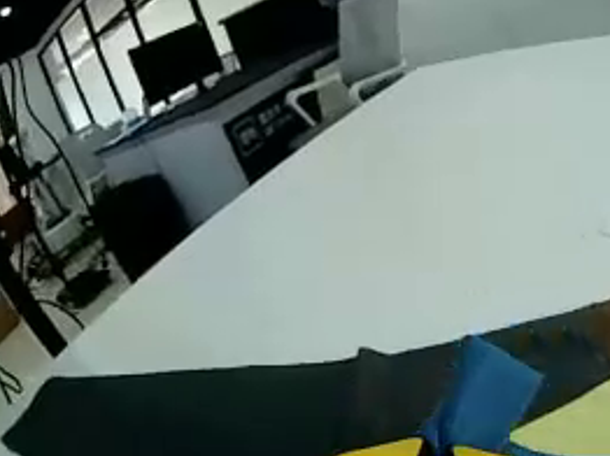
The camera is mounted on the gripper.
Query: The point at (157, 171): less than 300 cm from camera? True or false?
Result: true
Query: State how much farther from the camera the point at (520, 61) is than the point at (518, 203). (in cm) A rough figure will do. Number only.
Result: 37
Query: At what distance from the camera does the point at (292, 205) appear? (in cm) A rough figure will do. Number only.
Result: 51
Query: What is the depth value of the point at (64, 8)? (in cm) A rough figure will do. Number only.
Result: 504
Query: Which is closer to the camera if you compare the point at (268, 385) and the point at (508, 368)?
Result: point at (508, 368)
